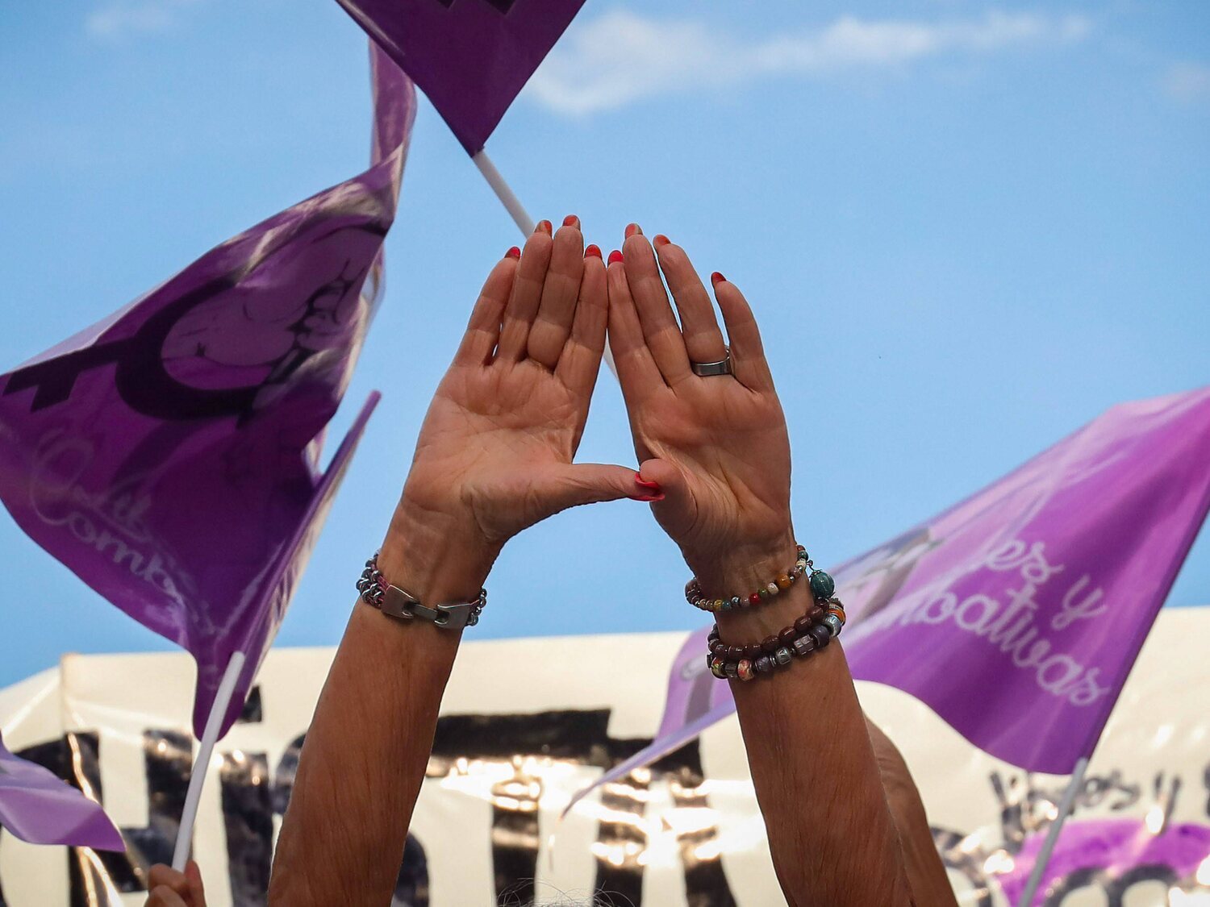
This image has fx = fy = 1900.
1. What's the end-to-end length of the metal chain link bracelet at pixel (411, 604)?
about 6 cm
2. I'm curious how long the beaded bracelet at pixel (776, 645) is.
about 7 cm
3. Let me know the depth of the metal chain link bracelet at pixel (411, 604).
about 94 cm
